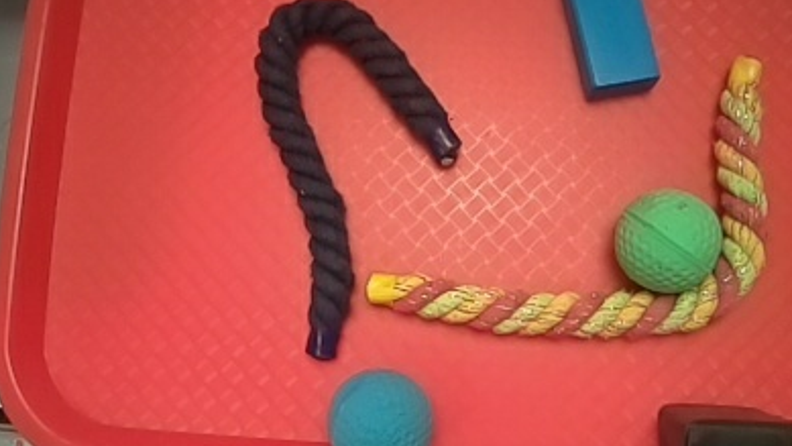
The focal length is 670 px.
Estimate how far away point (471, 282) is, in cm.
28.9
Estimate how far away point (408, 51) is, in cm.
30.0
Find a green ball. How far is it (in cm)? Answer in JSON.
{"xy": [670, 241], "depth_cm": 25.2}
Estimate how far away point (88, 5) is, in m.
0.30
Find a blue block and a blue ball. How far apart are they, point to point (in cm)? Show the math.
Blue block: at (609, 21), depth ≈ 28.5 cm
Blue ball: at (381, 420), depth ≈ 25.5 cm
Offset in the image plane ≈ 19.1 cm
Depth offset = 28.5 - 25.5 = 3.0 cm
Straight-line distance = √(offset in the image plane² + depth offset²) = √(19.1² + 3.0²) = 19.3 cm
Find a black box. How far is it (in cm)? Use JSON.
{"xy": [733, 440], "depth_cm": 24.0}
